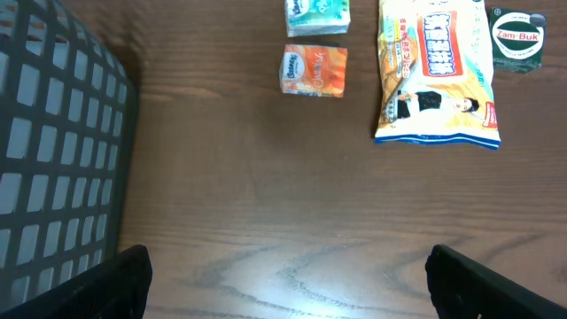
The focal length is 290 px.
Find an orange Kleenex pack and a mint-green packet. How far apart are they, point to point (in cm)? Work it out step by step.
Orange Kleenex pack: at (314, 63), depth ≈ 32.5 cm
Mint-green packet: at (315, 17), depth ≈ 32.9 cm
Difference in the image plane ≈ 5.5 cm
Depth difference = 32.9 - 32.5 = 0.4 cm
Total distance = √(difference in the image plane² + depth difference²) = √(5.5² + 0.4²) = 5.5 cm
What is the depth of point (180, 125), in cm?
35.2
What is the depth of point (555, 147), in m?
0.329
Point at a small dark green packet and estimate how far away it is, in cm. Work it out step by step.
Location: (516, 27)
Edges: (491, 38), (542, 44)
Size in the image = √((542 - 491)² + (44 - 38)²) = 51 px
True size ≈ 5.5 cm
Depth = focal length × true size / size in the image = 290 × 5.5 / 51 = 31.3 cm
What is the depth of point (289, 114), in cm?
34.7
